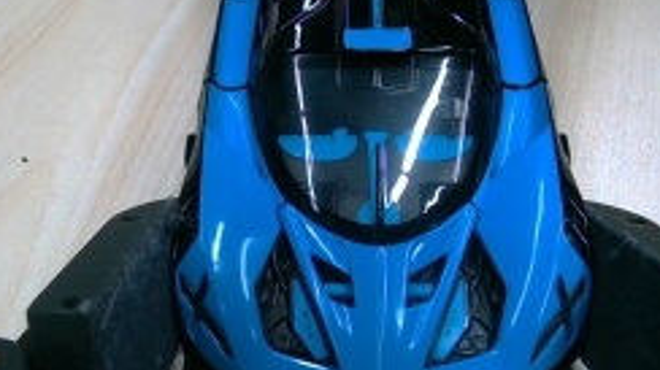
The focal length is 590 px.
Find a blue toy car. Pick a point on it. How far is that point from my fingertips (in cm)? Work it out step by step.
Where the fingertips would meet: at (372, 239), depth ≈ 11.4 cm
Blue toy car: at (382, 233), depth ≈ 8.2 cm
Ahead = object depth − fingertip depth = 8.2 − 11.4 = -3.2 cm
Right of the fingertips ≈ -0.1 cm
Down from the fingertips ≈ -0.3 cm
Total distance = √(ahead² + right² + down²) = √((-3.2)² + (-0.1)² + (-0.3)²) = 3.2 cm
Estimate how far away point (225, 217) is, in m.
0.09
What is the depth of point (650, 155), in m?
0.13
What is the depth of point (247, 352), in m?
0.08
